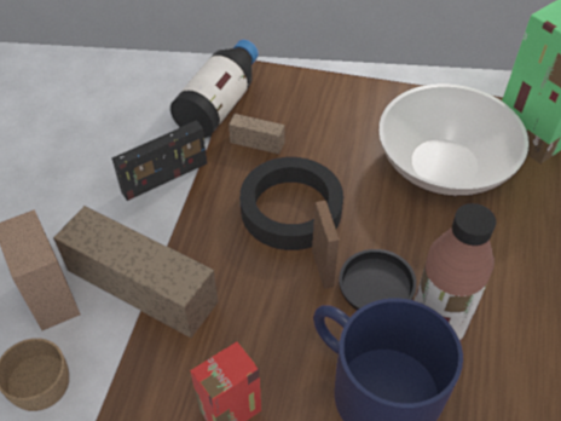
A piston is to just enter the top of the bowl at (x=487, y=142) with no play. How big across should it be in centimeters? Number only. 14
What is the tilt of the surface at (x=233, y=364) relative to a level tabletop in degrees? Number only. 0
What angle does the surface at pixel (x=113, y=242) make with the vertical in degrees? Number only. 90
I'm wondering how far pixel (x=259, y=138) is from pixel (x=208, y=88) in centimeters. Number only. 8
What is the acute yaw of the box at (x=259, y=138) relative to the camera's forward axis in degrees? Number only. 72
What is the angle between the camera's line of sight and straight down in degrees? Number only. 39
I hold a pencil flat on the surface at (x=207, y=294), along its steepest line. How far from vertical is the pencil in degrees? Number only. 0
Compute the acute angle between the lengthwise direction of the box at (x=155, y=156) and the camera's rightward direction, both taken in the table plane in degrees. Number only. 33
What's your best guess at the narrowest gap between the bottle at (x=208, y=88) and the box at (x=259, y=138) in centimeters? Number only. 1
